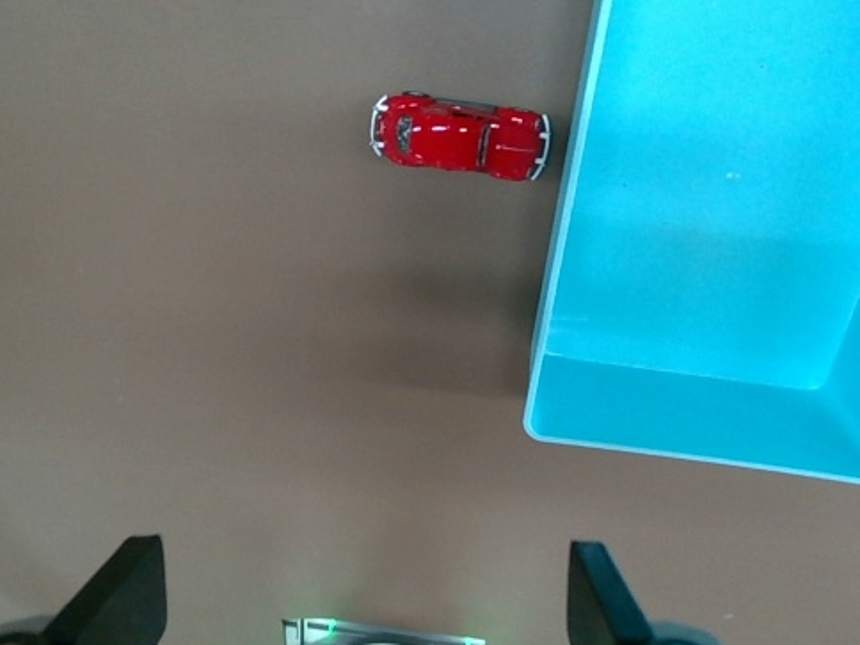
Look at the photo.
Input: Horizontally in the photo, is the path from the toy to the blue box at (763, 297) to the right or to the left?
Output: Right
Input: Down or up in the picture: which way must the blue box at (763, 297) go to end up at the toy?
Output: Up
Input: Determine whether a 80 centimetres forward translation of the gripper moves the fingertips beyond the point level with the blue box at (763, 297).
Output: Yes
